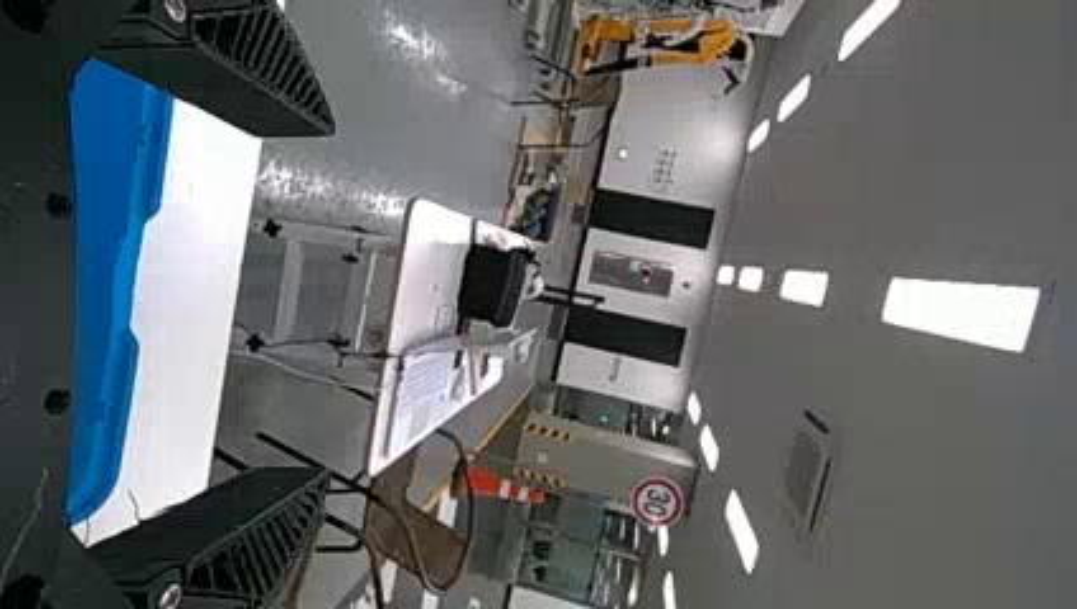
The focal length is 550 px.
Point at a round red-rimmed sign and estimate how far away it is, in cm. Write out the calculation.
Position in the image: (656, 493)
Edges: (633, 502), (684, 502)
Apparent span = 684 - 633 = 51 px
Real span ≈ 44.0 cm
Depth = focal length * real span / apparent span = 550 * 44.0 / 51 = 474.5 cm
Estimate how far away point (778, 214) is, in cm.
682.5
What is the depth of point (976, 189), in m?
2.772
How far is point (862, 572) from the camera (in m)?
3.016
